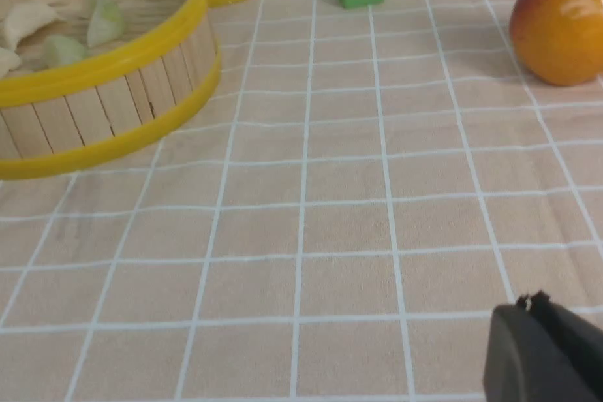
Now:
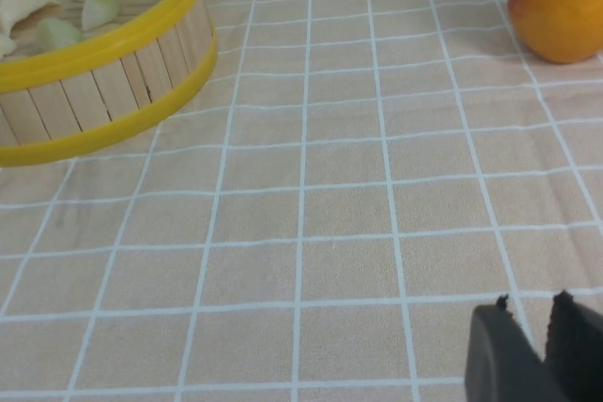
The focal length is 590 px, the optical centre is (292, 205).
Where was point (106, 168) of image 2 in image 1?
[108, 182]
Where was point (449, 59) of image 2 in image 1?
[451, 80]
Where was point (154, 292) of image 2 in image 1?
[153, 305]
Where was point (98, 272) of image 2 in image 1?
[98, 285]
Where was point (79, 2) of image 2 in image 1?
[86, 20]
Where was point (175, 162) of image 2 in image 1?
[177, 177]
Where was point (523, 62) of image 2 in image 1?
[524, 84]
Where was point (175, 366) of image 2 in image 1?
[172, 380]
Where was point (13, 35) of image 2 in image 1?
[19, 50]
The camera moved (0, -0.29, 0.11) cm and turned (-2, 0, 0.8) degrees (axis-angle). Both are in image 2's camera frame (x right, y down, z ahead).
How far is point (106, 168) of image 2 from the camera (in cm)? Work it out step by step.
In image 1: (108, 182)
Lens distortion: small
With the camera's turn undone = (108, 182) rotated by (2, 0, -0.8) degrees = (107, 164)
Shift in y = 164 - 168 = -4 px, too small to triangulate
Depth ≈ 37.2 cm
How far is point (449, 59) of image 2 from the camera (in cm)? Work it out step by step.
In image 1: (451, 80)
Lens distortion: small
With the camera's turn undone = (451, 80) rotated by (2, 0, -0.8) degrees = (450, 56)
Shift in y = 56 - 59 = -3 px, too small to triangulate
Depth ≈ 41.4 cm
